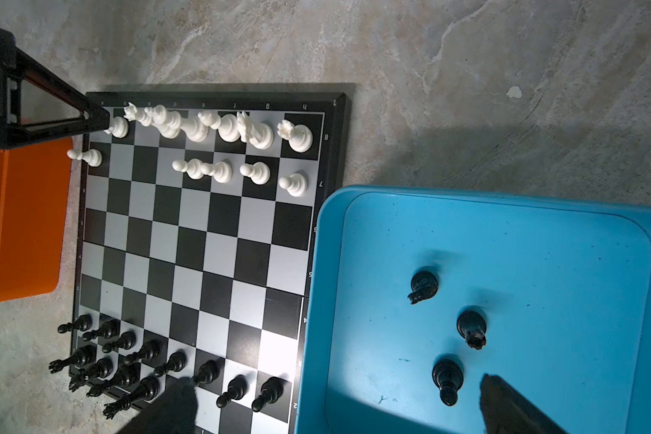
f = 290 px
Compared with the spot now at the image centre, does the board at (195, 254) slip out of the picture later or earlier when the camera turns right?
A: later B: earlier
B
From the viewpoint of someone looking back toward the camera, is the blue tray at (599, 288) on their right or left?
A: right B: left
B
